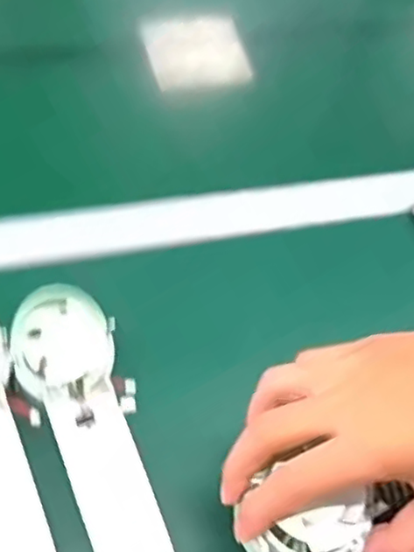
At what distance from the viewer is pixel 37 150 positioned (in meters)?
0.549

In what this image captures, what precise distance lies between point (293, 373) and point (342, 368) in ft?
0.085

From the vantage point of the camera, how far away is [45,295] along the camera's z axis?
1.275 feet

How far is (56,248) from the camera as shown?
1.543 ft

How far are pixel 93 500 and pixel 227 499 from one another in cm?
8.6

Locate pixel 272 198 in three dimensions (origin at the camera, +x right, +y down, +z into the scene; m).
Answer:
(0.055, -0.066, 0.549)

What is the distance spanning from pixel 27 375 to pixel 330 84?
701mm

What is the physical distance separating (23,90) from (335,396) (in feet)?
1.278

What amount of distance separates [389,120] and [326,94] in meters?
0.096

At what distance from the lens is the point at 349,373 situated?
1.014 ft

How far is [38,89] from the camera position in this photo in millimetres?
554

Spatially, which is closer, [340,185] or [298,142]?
[340,185]

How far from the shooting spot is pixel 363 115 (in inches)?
36.93

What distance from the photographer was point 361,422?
0.941 ft

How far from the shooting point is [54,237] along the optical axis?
475mm

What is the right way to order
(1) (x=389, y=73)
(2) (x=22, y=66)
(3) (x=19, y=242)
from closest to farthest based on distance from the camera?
(3) (x=19, y=242) < (2) (x=22, y=66) < (1) (x=389, y=73)

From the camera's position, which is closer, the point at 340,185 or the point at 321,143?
the point at 340,185

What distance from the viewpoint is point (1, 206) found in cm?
53.0

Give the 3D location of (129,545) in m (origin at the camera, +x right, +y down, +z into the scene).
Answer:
(-0.044, 0.154, 0.352)

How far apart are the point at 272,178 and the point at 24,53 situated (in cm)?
52.9

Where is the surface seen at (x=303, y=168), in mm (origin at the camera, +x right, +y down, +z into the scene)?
(146, -165, 996)

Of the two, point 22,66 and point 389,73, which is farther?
point 389,73

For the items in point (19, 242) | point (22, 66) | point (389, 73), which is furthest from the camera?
point (389, 73)
